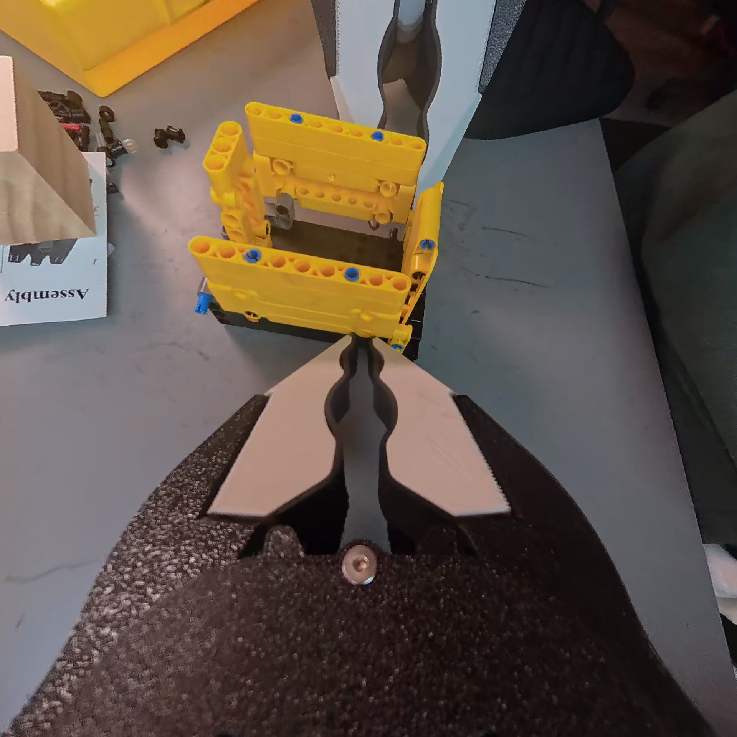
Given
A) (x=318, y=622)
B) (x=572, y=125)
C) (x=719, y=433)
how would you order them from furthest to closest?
1. (x=572, y=125)
2. (x=719, y=433)
3. (x=318, y=622)

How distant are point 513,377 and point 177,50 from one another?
1.041ft

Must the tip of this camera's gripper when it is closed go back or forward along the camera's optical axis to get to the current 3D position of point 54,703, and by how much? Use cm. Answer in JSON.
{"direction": "back", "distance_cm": 11.1}

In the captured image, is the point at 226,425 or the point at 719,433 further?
the point at 719,433

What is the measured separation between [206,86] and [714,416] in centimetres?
37.0

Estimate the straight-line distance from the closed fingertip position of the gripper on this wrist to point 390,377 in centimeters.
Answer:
5.2

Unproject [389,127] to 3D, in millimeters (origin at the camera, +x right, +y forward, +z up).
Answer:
(15, 222, 173)

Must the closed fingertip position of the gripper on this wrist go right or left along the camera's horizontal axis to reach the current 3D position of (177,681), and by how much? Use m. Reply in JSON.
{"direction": "left", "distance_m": 0.025}

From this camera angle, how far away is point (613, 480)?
166 millimetres

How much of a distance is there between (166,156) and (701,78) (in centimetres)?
236.8

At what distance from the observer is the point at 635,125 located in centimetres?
33.5

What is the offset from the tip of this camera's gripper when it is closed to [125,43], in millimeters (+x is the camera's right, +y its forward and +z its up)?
(-141, 27, 175)

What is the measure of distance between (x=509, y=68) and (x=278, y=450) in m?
0.303

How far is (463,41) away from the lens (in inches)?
5.19

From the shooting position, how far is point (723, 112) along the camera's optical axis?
0.618 ft

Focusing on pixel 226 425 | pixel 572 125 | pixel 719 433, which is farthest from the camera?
pixel 572 125

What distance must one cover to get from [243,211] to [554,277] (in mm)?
187

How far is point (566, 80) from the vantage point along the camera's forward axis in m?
0.226

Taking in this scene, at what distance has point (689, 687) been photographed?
0.141 meters

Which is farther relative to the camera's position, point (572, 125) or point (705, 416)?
point (572, 125)

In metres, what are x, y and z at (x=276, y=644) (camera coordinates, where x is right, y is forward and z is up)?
(-0.013, 0.043, -0.039)

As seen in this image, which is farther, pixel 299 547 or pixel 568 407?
pixel 568 407

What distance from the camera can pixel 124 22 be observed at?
0.173m

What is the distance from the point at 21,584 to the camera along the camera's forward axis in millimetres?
127

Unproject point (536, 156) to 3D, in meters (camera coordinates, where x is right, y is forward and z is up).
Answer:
(0.124, 0.230, 0.157)

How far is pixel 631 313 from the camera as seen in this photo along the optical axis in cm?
19.9

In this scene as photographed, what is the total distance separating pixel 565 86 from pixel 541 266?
0.144m
